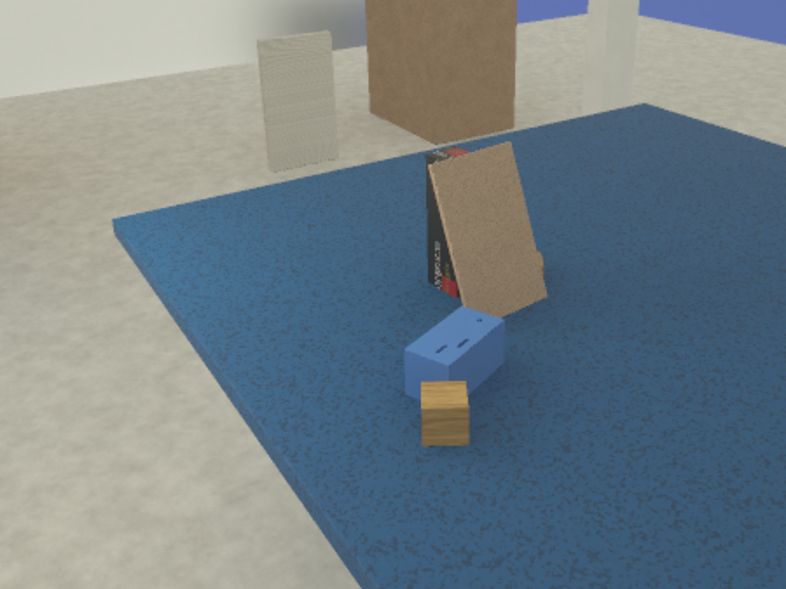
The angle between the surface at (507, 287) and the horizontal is 69°.
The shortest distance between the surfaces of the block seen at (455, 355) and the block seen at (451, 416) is 1 cm.
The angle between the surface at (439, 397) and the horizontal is 0°.
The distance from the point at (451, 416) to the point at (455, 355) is 8 cm.
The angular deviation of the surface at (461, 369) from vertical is 1°.
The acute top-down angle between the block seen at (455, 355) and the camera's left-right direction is 53°.
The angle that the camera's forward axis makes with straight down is 61°.
